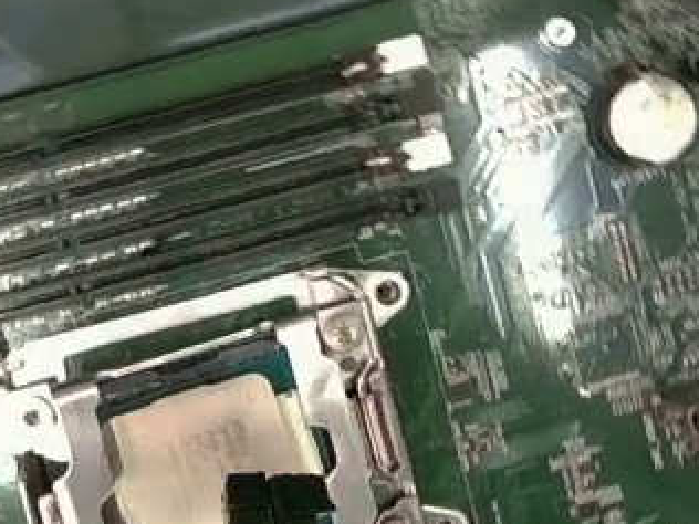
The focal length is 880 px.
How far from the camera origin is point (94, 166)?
0.185 metres

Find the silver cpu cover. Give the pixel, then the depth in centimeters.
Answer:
[337,401], 19.6 centimeters

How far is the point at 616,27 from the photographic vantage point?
205 millimetres

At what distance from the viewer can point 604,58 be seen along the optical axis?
20.6 centimetres

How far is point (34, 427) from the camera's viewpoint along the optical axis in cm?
18.7

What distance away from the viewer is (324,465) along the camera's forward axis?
7.78 inches

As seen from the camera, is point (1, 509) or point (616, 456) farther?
point (616, 456)

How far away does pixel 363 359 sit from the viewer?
0.198 m

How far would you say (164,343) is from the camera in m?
0.192

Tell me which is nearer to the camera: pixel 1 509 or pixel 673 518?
pixel 1 509

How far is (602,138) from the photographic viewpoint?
0.673 ft

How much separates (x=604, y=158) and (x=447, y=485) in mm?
82

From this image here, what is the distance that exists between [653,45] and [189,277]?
4.63 inches

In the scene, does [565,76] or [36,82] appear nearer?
[36,82]

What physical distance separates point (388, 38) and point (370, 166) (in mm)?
29

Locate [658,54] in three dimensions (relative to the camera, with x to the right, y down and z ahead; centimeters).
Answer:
(6.9, -4.8, 20.8)

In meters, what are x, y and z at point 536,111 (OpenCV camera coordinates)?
(0.042, -0.034, 0.204)
